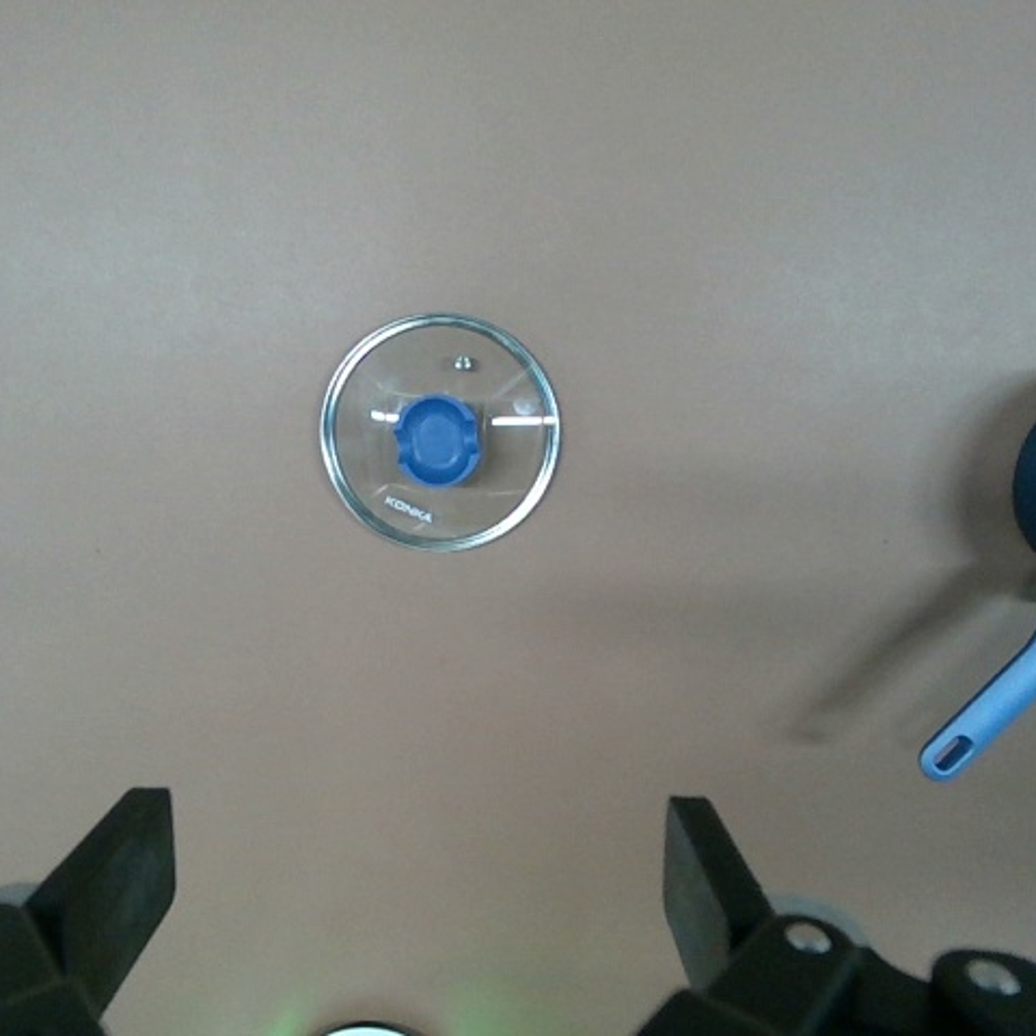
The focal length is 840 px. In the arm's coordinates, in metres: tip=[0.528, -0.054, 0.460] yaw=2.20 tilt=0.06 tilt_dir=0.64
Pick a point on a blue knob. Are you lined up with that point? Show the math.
Blue knob: at (439, 437)
Spot straight below the gripper: (459, 519)
Error right in the image: about -0.011 m
Error up in the image: about 0.063 m
Image right, in the arm's axes = (cos(yaw), sin(yaw)) = (cos(2.20), sin(2.20)) = (-0.589, 0.808)
Image up, in the arm's axes = (-sin(yaw), cos(yaw)) = (-0.808, -0.589)
Move = error right * image right + error up * image up = -0.011 * (-0.589, 0.808) + 0.063 * (-0.808, -0.589) = (-0.044, -0.046) m
Goal = tip + move = (0.528, -0.054) + (-0.044, -0.046) = (0.484, -0.100) m
Length of the move = sqrt((-0.044)^2 + (-0.046)^2) = 0.064 m
Lined up (within 0.02 m)? 0.064 >= 0.02, so no
